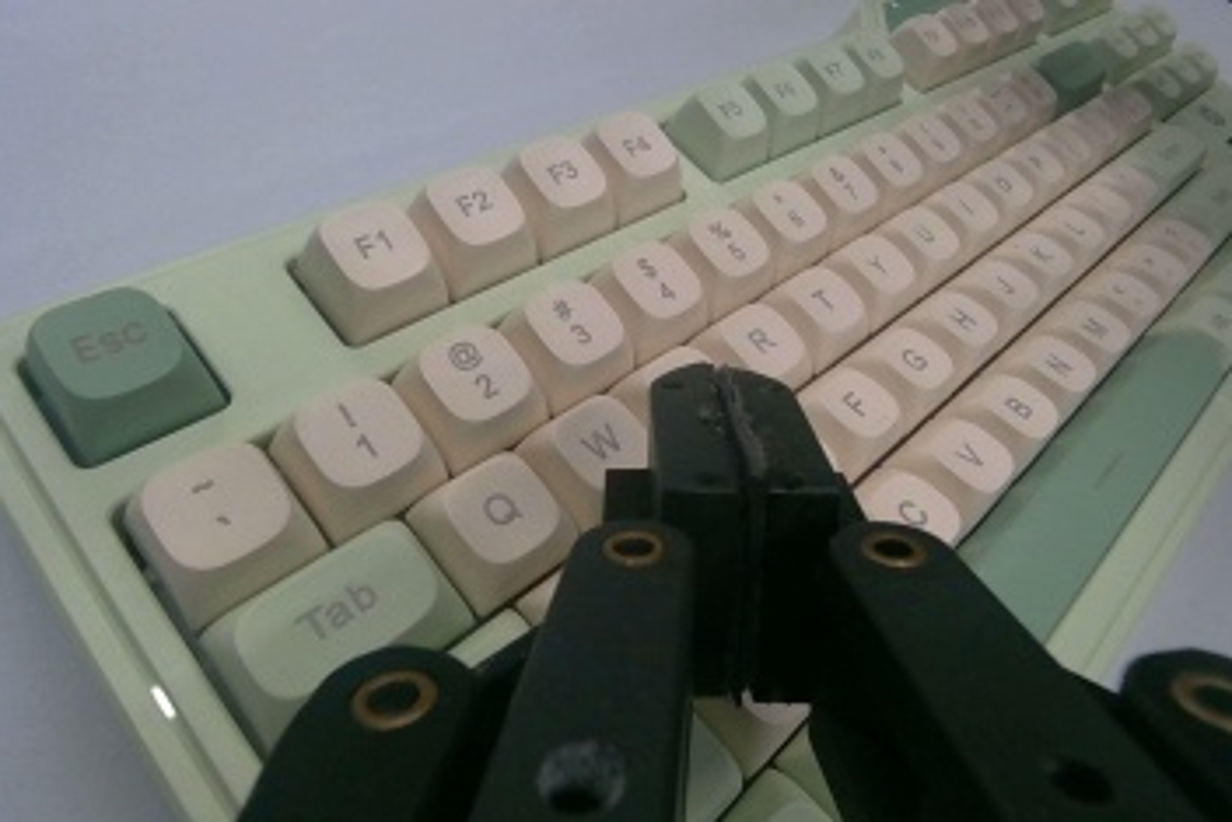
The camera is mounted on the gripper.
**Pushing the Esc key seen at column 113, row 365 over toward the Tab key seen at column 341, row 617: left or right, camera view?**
right

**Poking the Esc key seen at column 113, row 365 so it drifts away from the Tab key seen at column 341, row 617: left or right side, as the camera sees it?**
right

